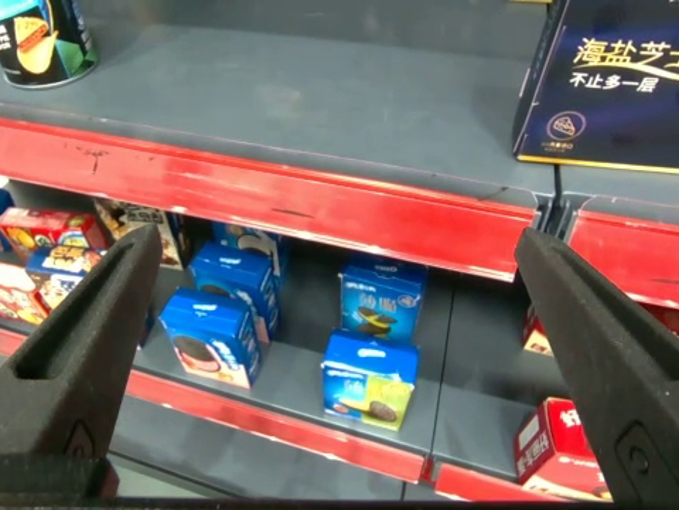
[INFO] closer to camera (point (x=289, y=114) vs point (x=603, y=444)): point (x=603, y=444)
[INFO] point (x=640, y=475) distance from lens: 0.080 metres
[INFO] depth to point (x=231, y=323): 0.508 metres
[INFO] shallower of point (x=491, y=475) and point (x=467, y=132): point (x=467, y=132)
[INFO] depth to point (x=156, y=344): 0.619 metres
